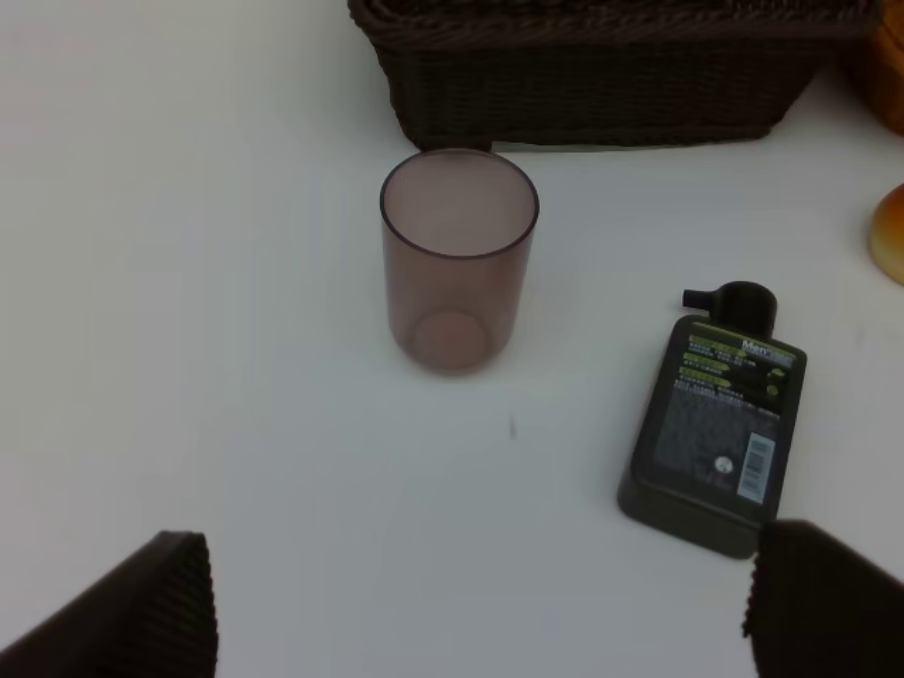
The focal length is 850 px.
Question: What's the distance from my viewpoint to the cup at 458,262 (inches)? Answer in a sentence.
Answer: The cup at 458,262 has a depth from the camera of 14 inches.

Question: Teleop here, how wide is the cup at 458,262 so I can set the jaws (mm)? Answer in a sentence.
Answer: Side to side, the width of the cup at 458,262 is about 66 millimetres.

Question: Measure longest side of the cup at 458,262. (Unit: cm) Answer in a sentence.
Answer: The span of the cup at 458,262 along its longest direction is 11 centimetres.

